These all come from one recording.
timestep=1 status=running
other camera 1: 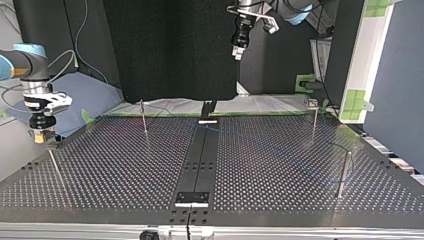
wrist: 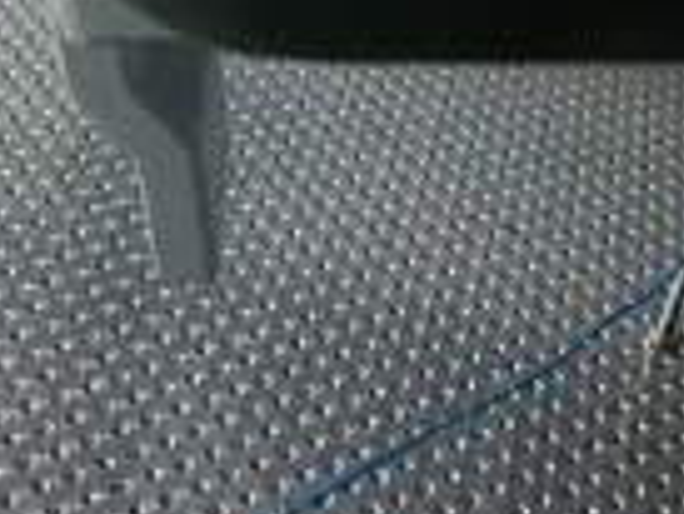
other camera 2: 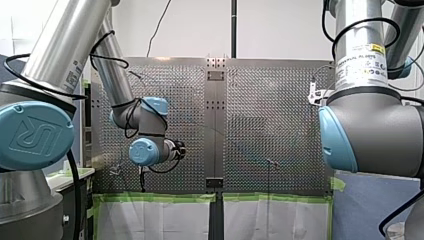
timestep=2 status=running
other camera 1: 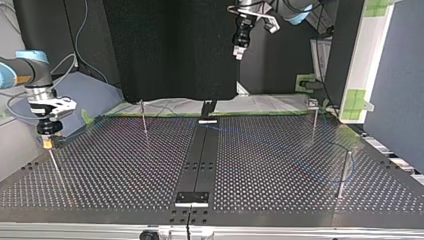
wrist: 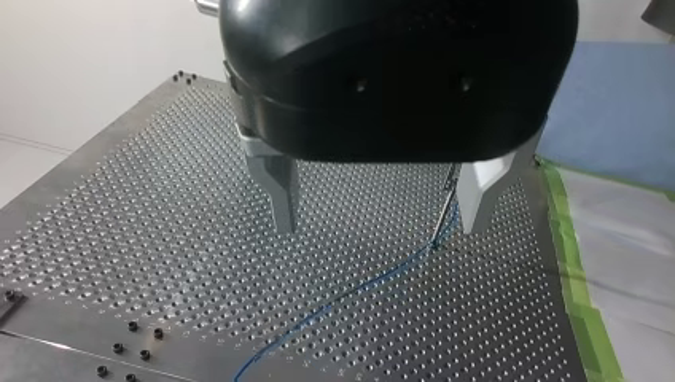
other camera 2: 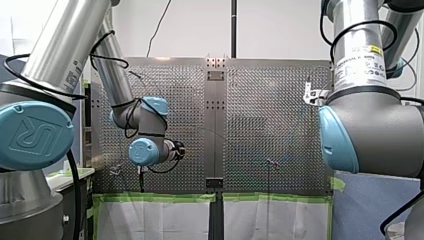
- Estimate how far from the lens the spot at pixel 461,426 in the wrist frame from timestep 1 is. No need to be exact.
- 67 cm
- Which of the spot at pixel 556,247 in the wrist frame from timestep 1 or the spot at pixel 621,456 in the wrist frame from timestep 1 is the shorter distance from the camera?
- the spot at pixel 621,456 in the wrist frame from timestep 1
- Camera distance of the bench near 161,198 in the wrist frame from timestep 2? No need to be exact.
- 73 cm
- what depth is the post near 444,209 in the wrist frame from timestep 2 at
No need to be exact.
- 71 cm
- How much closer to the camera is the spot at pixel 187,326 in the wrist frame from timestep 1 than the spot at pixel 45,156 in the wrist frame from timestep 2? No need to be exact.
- 123 cm
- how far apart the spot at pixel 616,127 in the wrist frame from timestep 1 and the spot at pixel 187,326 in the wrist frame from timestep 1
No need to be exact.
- 32 cm
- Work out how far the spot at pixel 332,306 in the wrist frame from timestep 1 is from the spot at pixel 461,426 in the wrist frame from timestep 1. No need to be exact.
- 9 cm
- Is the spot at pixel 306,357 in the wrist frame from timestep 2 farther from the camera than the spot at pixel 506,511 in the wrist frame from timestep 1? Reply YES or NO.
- NO
